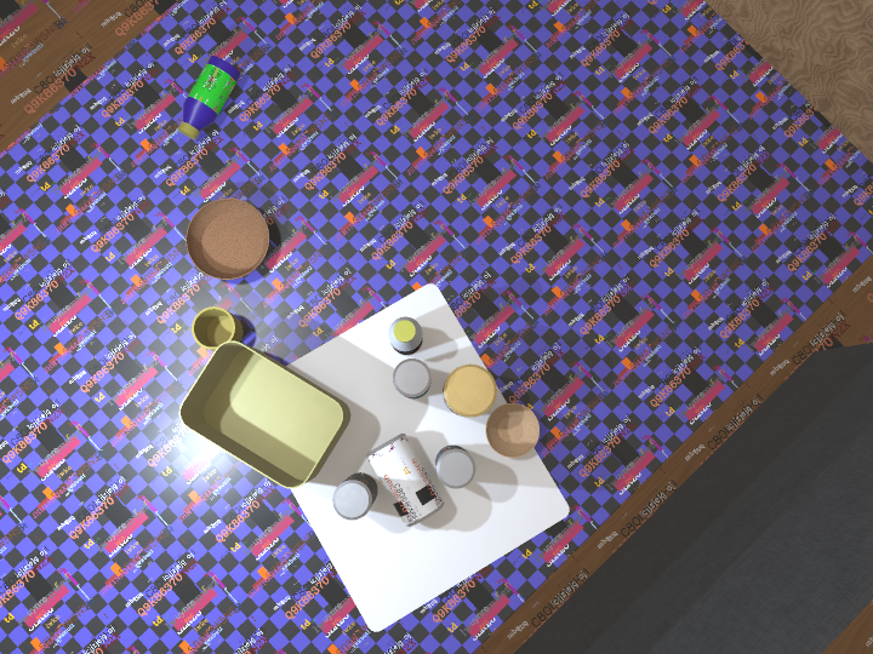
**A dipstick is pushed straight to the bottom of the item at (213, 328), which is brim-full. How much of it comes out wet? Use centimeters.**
5.8 centimetres

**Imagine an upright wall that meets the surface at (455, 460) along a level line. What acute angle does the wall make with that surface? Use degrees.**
90°

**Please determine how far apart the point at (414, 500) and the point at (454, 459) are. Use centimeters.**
10.7 centimetres

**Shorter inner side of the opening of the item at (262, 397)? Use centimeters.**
13.3 centimetres

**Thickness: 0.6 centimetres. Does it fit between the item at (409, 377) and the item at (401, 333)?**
yep

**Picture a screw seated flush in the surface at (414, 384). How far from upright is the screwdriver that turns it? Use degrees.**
0°

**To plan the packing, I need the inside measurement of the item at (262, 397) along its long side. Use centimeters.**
20.0 centimetres

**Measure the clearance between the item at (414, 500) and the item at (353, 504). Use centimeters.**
0.9 centimetres

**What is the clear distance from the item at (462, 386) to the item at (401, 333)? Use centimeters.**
6.1 centimetres

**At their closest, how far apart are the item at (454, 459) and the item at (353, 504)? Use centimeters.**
9.2 centimetres

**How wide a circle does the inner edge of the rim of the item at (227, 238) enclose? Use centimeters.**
12.3 centimetres

